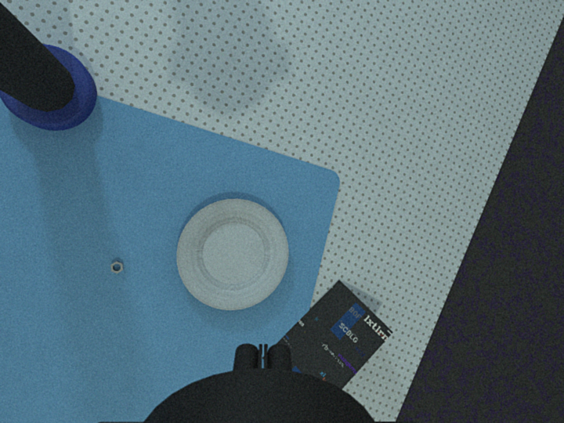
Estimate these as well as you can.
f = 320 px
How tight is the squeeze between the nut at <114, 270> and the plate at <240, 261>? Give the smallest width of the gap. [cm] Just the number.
6.2
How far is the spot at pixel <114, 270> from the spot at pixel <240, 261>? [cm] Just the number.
15.0
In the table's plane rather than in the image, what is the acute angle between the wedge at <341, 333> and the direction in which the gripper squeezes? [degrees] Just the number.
43
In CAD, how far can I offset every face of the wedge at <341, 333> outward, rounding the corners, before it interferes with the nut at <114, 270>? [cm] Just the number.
21.3
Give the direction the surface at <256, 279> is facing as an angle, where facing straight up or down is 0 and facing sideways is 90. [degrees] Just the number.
28
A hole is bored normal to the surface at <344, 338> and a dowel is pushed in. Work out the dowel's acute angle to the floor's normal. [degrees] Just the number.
30
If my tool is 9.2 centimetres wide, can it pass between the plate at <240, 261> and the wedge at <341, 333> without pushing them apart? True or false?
False.
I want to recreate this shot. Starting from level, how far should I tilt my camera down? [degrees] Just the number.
75
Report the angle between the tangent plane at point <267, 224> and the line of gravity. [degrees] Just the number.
74
